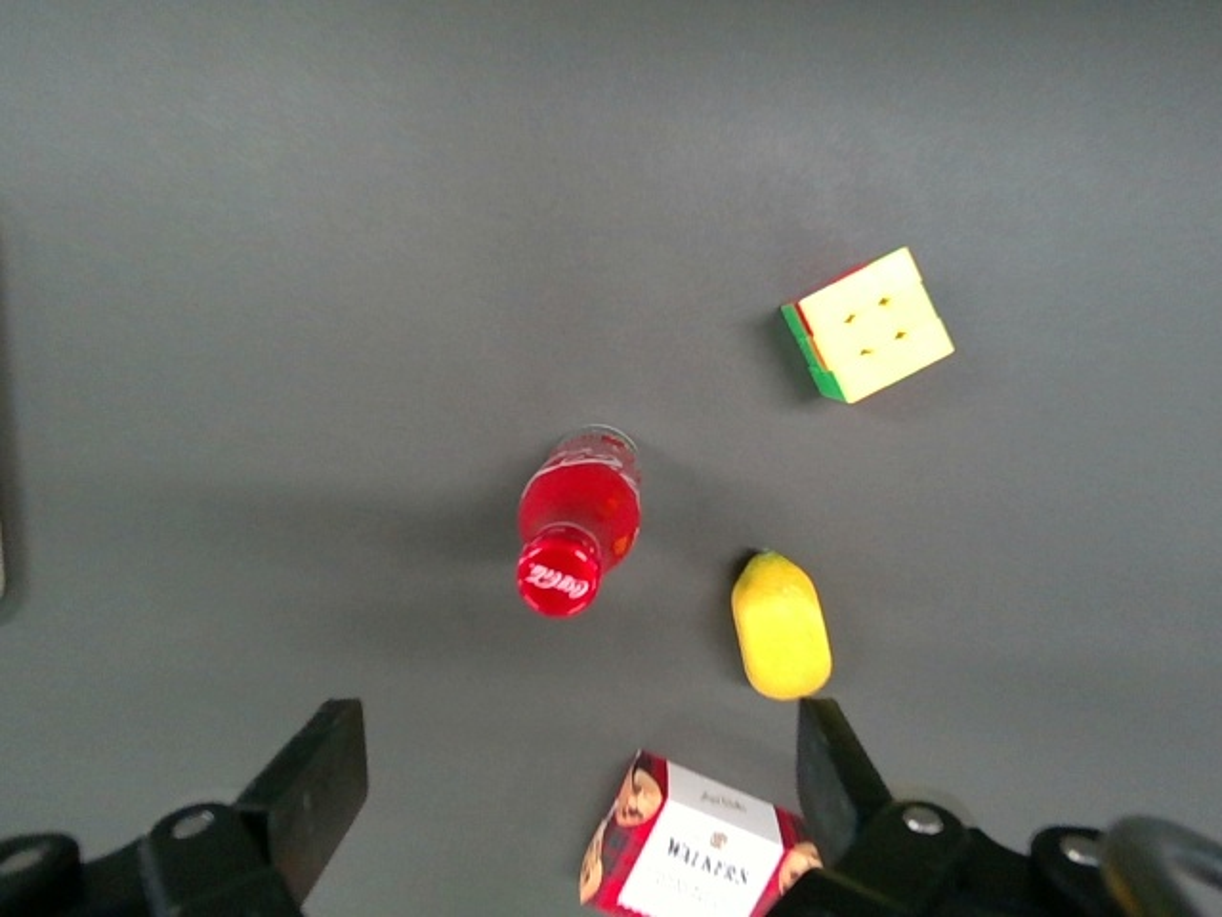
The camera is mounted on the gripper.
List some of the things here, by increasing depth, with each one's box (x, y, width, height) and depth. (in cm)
red plastic bottle: [517, 426, 125, 191]; 31.0 cm
yellow puzzle cube: [781, 246, 174, 157]; 35.8 cm
yellow mango: [731, 550, 101, 151]; 39.3 cm
red cookie box: [579, 751, 242, 166]; 41.0 cm

